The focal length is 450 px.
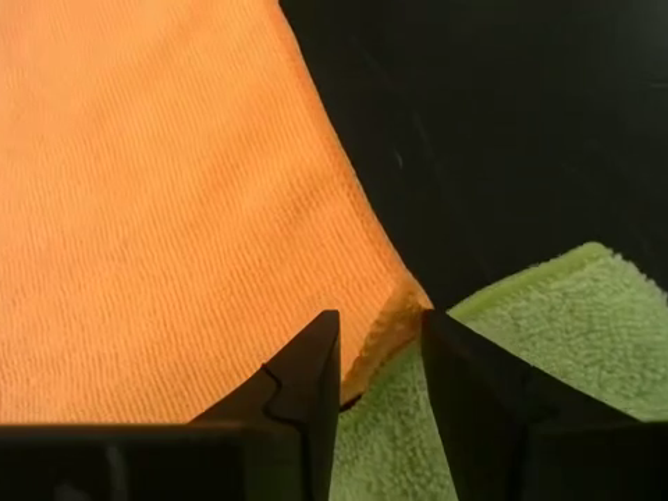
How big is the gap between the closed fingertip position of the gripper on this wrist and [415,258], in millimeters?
38

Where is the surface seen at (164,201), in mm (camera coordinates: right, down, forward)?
(-54, -16, 146)

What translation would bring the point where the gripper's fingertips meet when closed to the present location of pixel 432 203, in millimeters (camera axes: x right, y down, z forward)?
(20, -35, 36)

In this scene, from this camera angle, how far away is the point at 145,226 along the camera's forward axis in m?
0.15

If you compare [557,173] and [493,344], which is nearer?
[493,344]

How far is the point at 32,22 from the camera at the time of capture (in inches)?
7.08

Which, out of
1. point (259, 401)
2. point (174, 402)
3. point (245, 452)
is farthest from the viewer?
point (174, 402)

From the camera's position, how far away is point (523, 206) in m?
0.14

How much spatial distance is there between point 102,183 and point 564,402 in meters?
0.15

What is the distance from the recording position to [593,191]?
0.14 meters

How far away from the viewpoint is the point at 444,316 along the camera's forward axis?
0.328 ft

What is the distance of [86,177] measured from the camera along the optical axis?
156 millimetres

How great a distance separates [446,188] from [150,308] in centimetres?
10.1

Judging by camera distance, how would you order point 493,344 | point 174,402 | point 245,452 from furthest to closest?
point 174,402 → point 493,344 → point 245,452

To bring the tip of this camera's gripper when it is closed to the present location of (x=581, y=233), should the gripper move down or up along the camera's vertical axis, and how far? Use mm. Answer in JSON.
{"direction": "up", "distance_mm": 25}

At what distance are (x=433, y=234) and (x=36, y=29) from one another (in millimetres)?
173

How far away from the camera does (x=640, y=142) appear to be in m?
0.14

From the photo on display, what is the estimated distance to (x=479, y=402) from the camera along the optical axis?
2.82 inches

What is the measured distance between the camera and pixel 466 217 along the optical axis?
14.2 cm

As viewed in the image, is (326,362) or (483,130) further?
(483,130)

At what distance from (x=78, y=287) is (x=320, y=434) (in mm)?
112

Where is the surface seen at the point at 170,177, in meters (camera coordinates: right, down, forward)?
(-0.053, -0.024, 0.148)

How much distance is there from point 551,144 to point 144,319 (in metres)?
0.14

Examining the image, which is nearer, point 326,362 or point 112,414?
point 326,362

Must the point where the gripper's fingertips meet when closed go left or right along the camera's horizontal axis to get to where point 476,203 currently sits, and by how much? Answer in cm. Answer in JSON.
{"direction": "right", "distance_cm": 3.4}

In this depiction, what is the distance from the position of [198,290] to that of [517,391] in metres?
0.10

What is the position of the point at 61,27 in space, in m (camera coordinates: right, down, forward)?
(-0.106, -0.087, 0.176)
